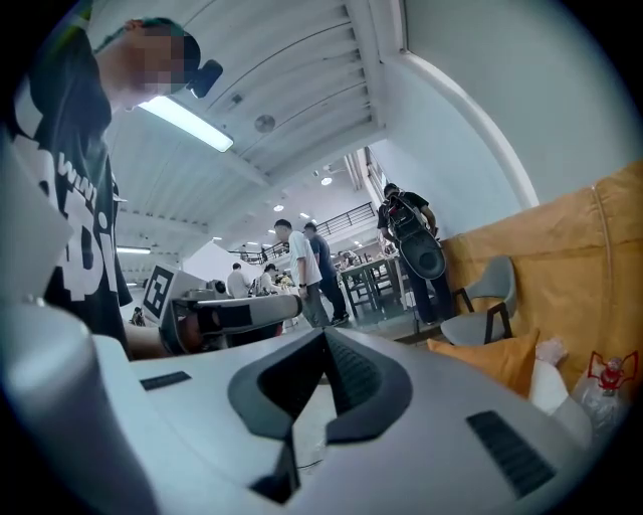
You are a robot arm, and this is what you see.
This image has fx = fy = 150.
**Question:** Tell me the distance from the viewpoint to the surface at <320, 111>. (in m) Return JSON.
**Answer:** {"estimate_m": 1.458}

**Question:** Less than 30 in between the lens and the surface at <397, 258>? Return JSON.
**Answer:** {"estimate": false}

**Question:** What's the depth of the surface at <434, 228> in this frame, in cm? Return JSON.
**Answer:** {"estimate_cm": 134.5}

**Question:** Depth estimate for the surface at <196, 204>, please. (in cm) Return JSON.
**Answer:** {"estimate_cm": 214.9}

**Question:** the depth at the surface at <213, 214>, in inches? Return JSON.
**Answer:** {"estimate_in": 103.7}

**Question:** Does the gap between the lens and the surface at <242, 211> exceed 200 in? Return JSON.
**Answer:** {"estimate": false}

